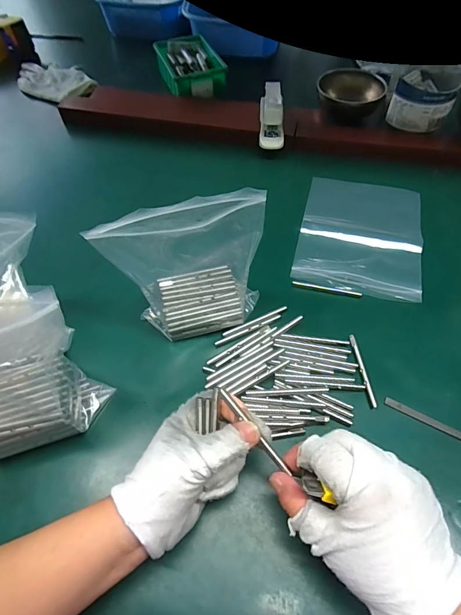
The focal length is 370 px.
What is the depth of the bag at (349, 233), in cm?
47.8
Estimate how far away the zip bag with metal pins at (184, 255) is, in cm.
35.0
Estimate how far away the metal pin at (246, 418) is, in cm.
27.1
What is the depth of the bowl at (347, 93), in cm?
62.1
